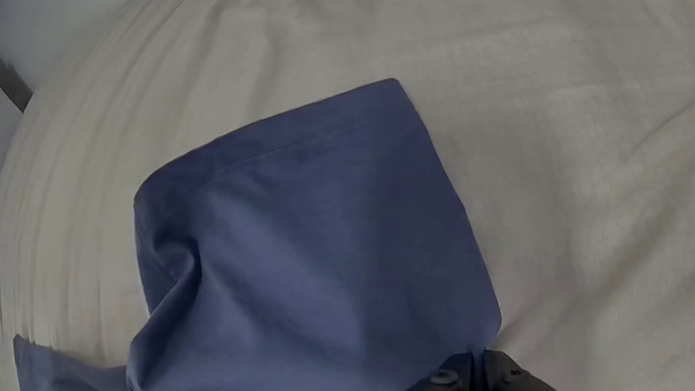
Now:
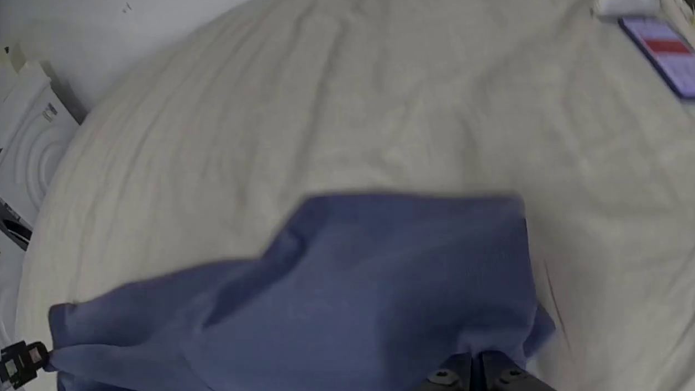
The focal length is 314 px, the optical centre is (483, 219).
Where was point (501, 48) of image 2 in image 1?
[638, 215]
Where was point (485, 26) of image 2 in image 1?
[594, 114]
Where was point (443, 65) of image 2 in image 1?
[512, 269]
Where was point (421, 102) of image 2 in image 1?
out of view
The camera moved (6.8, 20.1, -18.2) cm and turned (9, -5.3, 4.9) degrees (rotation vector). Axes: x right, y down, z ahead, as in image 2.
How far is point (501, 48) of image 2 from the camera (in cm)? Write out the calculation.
In image 1: (638, 215)
Lens distortion: too large to triangulate
Depth by eye: about 31.3 cm
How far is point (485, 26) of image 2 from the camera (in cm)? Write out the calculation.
In image 1: (594, 114)
Lens distortion: too large to triangulate
Depth by eye: about 34.1 cm
